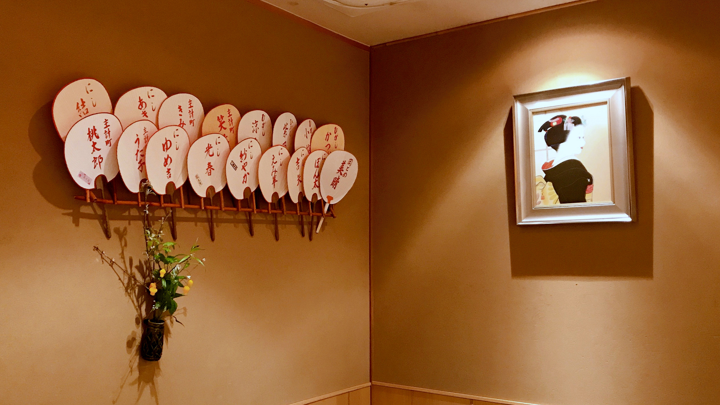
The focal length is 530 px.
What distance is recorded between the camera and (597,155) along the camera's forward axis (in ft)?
7.74

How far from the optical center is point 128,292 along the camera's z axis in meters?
1.90

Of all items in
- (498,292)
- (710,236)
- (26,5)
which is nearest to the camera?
(26,5)

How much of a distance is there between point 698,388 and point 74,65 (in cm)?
268

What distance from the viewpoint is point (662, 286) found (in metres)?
2.22

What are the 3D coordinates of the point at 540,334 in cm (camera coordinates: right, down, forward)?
(84, 61, 245)

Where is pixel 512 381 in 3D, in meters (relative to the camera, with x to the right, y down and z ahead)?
(0.72, 0.85, 2.49)

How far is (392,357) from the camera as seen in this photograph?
111 inches

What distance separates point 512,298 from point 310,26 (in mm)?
1694

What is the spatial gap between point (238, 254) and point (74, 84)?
0.93m

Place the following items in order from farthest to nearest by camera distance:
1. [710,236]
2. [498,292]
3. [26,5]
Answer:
1. [498,292]
2. [710,236]
3. [26,5]

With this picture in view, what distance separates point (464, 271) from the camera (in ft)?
8.72

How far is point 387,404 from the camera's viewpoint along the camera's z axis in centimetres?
283

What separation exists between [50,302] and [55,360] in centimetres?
19

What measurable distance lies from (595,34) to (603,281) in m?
1.13

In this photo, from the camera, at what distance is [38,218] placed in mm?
1696

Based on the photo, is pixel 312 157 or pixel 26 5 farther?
pixel 312 157

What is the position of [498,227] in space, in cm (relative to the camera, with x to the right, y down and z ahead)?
(68, 12, 259)

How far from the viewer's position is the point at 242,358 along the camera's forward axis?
228cm

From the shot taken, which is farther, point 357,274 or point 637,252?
point 357,274

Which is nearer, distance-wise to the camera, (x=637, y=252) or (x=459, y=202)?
(x=637, y=252)

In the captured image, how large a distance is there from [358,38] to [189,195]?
1391mm

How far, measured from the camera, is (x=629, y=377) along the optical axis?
2.25 m
